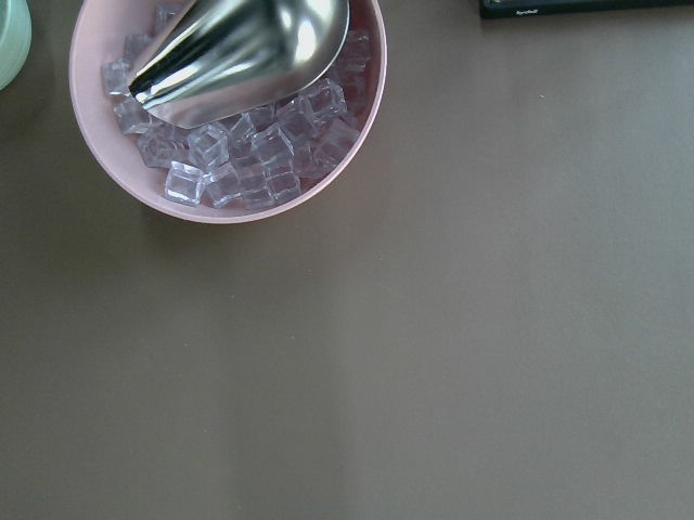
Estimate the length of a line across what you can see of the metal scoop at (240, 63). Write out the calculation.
True size ≈ 13.4 cm
Endpoints: (137, 63), (331, 63)
Size in pixels = 331 − 137 = 194 px
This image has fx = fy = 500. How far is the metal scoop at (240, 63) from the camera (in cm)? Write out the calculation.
Distance from the camera = focal length × true size / size in pixels = 500 × 13.4 / 194 = 34.5 cm
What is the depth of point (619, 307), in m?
0.39
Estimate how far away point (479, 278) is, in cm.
39.7
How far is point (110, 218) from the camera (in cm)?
41.8
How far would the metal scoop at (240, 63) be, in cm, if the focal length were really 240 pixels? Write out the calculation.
Distance from the camera = focal length × true size / size in pixels = 240 × 13.4 / 194 = 16.6 cm
